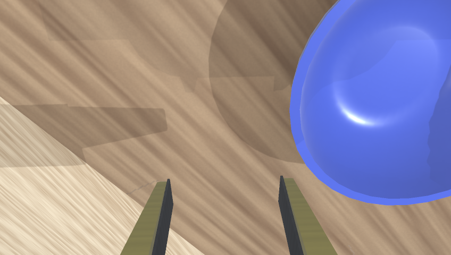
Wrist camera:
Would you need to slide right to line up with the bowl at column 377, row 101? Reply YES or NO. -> YES
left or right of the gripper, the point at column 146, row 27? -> left
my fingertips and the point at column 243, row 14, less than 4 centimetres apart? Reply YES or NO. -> NO
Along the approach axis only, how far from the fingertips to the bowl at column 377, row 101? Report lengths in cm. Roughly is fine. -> 4 centimetres
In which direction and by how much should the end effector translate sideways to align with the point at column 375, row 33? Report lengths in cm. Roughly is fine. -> 5 centimetres right
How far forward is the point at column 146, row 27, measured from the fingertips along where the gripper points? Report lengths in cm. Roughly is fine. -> 5 centimetres
